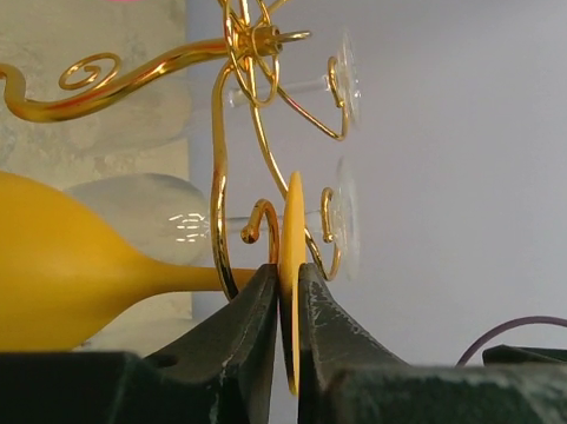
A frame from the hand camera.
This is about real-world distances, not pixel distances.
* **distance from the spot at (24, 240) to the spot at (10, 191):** 1 in
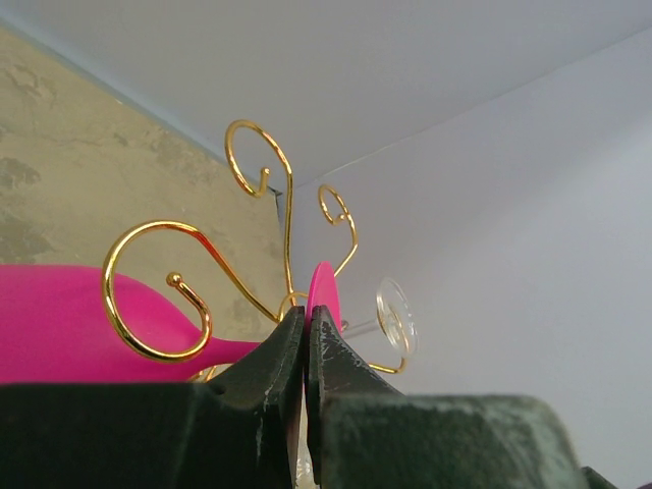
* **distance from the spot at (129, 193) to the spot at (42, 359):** 19 in
